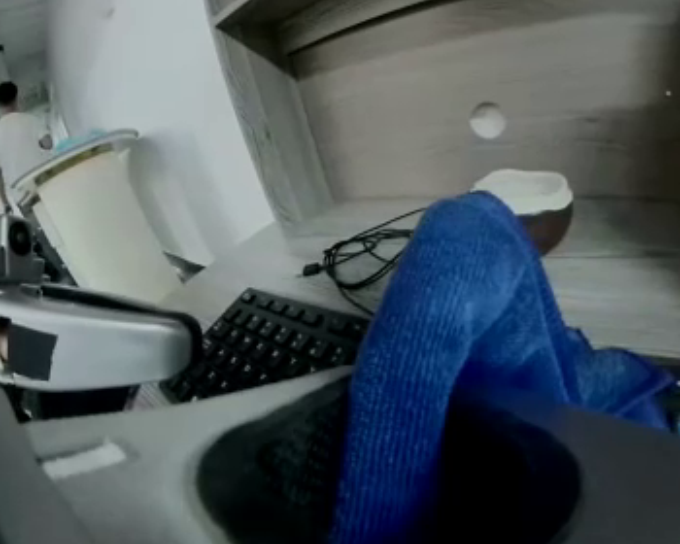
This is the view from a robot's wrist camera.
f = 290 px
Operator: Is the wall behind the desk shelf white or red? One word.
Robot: White
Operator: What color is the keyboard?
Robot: Black
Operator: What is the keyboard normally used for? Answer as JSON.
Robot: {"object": "keyboard", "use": "typing on a computer"}
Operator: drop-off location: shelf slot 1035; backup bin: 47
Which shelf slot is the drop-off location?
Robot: The drop-off location is shelf slot 1035.
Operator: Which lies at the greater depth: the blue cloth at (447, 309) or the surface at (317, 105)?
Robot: The surface at (317, 105).
